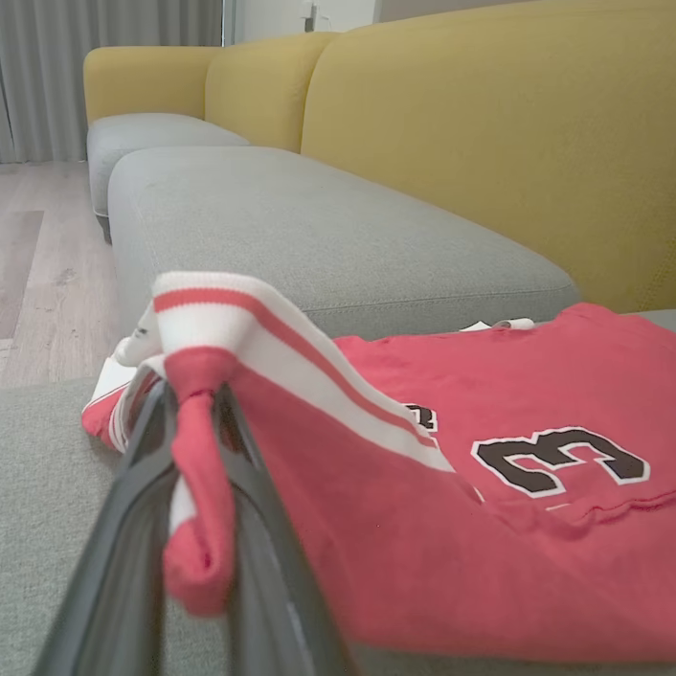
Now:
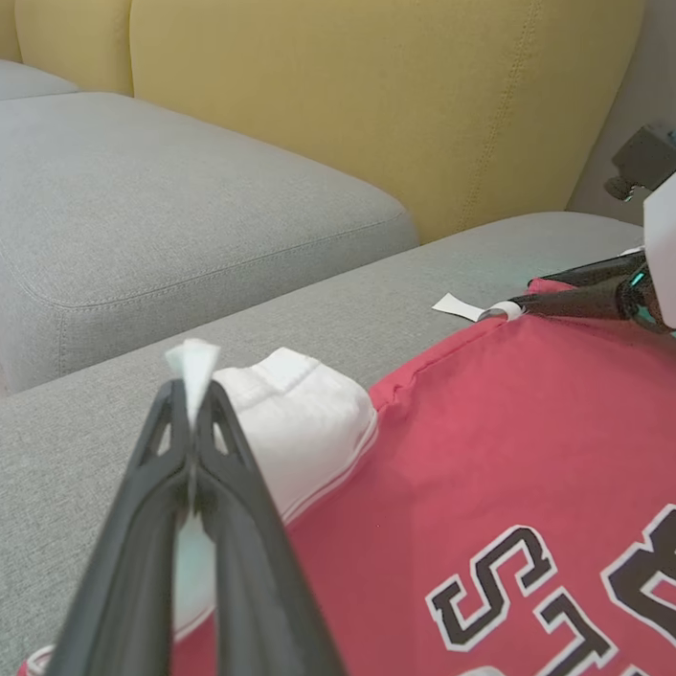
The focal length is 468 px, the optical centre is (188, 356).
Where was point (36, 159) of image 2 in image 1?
[200, 192]
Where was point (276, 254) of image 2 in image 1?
[416, 301]
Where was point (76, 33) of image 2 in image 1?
[256, 96]
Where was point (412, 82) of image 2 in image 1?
[600, 152]
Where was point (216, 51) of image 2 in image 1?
[389, 115]
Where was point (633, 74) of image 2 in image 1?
out of view
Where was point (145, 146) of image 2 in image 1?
[301, 191]
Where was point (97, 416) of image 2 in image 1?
hidden
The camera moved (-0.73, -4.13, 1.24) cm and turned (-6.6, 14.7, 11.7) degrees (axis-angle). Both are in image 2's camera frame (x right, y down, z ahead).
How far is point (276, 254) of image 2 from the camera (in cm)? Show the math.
Same point in image 1: (416, 301)
Lens distortion: small
Corrected for the turn = (416, 301) rotated by (6.6, -14.7, -11.7) degrees = (266, 221)
Disparity in y = 221 - 254 = -33 px
Pixels from centre = 221 - 356 = -135 px
Depth = (focal length * move down - pixels from centre * move ahead) / disparity = (468 * (-4.13) - (-135) * 1.24) / (-33) = (-1932.84 - (-167.4)) / (-33) = -1765.44 / (-33) = 53.5 cm
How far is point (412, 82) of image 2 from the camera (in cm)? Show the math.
Same point in image 1: (600, 152)
Lens distortion: too large to triangulate
Depth: about 64.3 cm
